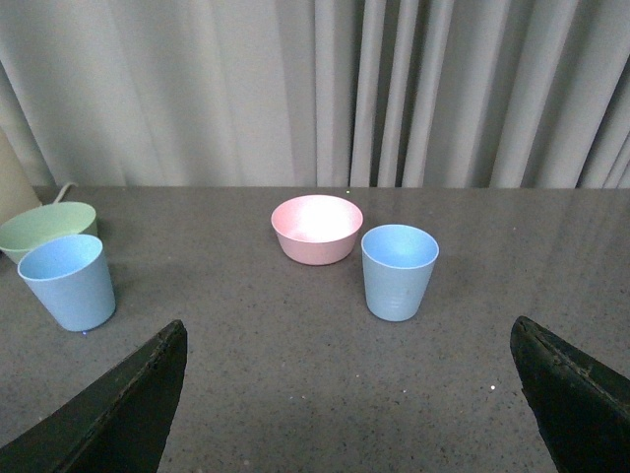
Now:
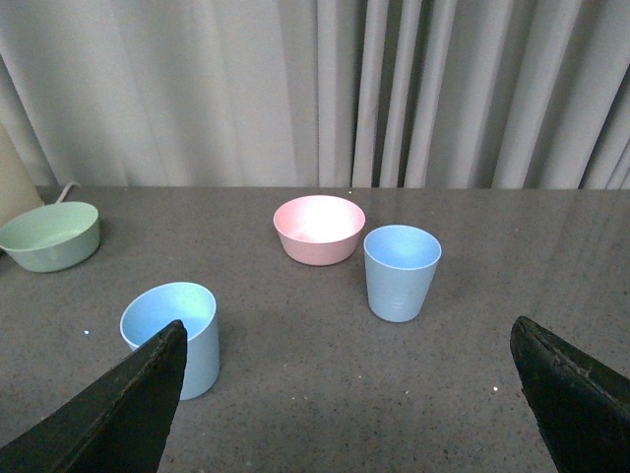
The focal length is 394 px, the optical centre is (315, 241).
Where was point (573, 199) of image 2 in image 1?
[570, 198]
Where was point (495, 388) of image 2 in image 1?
[492, 387]
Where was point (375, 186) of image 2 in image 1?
[373, 186]
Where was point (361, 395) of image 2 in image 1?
[359, 394]
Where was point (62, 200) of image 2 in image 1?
[60, 200]
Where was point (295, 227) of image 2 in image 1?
[293, 226]
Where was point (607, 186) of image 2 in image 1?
[605, 185]
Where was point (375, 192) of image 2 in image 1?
[373, 192]
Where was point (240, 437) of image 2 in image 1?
[238, 436]
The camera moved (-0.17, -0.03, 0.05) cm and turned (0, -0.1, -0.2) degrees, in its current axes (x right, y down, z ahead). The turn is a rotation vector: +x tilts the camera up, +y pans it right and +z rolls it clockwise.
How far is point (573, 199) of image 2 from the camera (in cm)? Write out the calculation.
Same point in image 1: (570, 198)
Lens distortion: small
Without the rotation = (570, 198) rotated by (0, 0.1, 0.2) degrees = (571, 199)
Shift in x = 571 - 573 = -2 px, too small to triangulate
Depth by eye ≈ 65.8 cm
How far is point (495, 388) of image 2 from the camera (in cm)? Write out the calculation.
Same point in image 1: (492, 387)
Lens distortion: small
Without the rotation = (492, 387) rotated by (0, 0.1, 0.2) degrees = (492, 388)
Shift in x = 492 - 495 = -3 px, too small to triangulate
Depth by eye ≈ 35.0 cm
